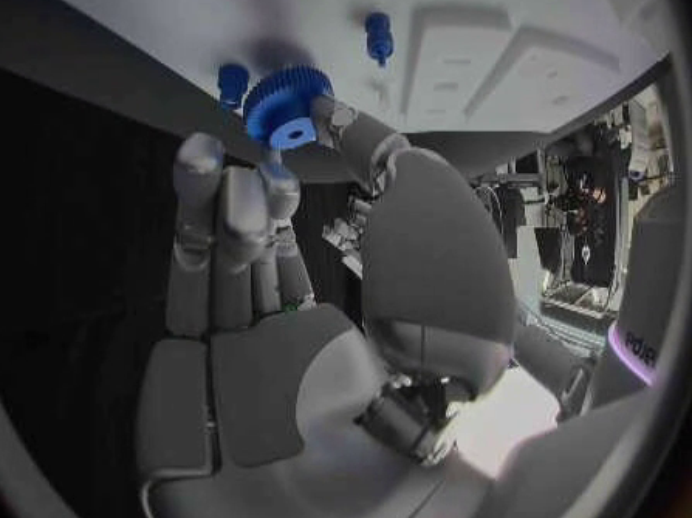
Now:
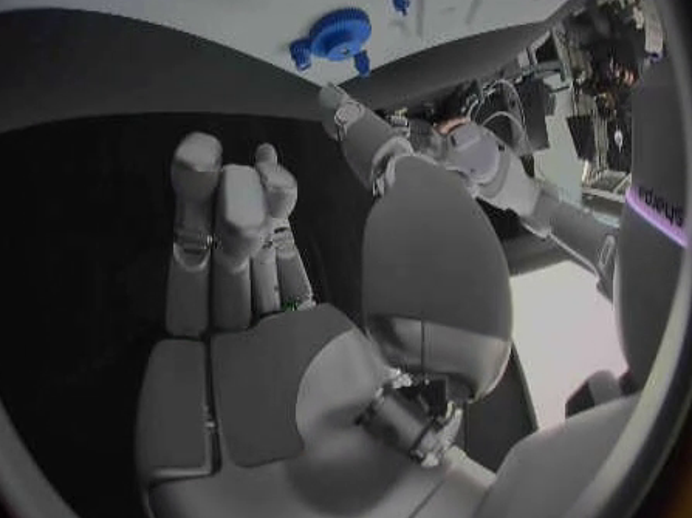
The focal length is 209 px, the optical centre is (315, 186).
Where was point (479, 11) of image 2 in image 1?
[486, 100]
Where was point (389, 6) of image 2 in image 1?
[361, 50]
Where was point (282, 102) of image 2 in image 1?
[232, 142]
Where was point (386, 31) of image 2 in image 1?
[358, 92]
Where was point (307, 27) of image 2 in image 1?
[240, 48]
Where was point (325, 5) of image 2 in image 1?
[264, 19]
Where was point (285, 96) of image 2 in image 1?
[234, 136]
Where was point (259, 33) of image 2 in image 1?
[172, 37]
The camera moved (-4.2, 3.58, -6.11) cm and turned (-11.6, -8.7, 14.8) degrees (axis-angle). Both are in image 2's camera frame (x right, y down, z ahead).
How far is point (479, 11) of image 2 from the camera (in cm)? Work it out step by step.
Match in image 1: (486, 100)
Lens distortion: too large to triangulate
Depth ≈ 16.2 cm
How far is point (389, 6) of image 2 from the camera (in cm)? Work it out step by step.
Match in image 1: (361, 50)
Lens distortion: too large to triangulate
Depth ≈ 16.1 cm
